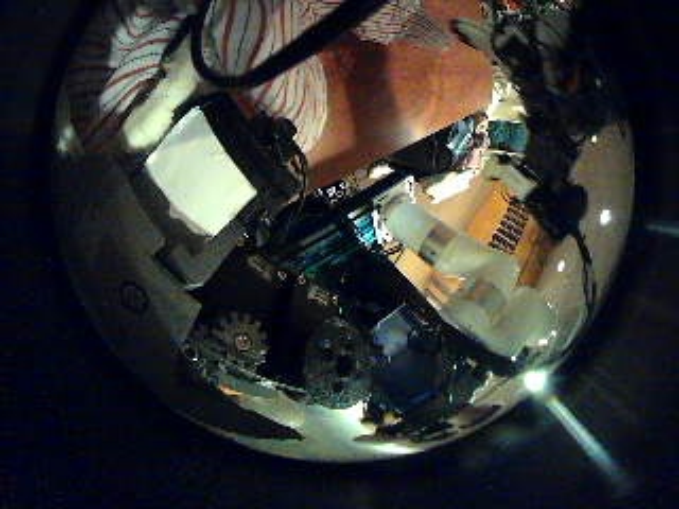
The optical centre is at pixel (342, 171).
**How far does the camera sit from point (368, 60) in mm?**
Roughly 180 millimetres

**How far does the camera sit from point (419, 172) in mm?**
Roughly 791 millimetres

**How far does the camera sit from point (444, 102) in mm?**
Roughly 280 millimetres

